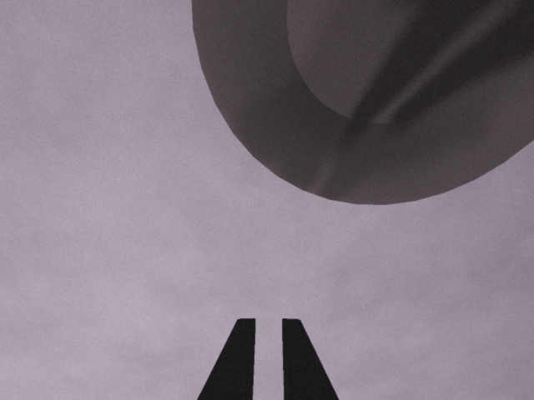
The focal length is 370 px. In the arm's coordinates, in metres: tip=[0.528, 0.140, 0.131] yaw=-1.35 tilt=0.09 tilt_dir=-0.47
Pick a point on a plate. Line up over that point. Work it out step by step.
Plate: at (372, 90)
Going straight down, the gripper lands at: (262, 224)
Error right in the picture ≈ 0.046 m
Error up in the picture ≈ 0.067 m
Picture right, in the arm's axes = (cos(yaw), sin(yaw)) = (cos(-1.35), sin(-1.35)) = (0.219, -0.976)
Picture up, in the arm's axes = (-sin(yaw), cos(yaw)) = (0.976, 0.219)
Move = error right × picture right + error up × picture up = 0.046 × (0.219, -0.976) + 0.067 × (0.976, 0.219) = (0.075, -0.030) m
New position = tip + move = (0.528, 0.140) + (0.075, -0.030) = (0.603, 0.110) m
Distance to move = √(0.075² + (-0.030)²) = 0.081 m
Lined up before the move (within 0.02 m)? 0.081 ≥ 0.02, so no
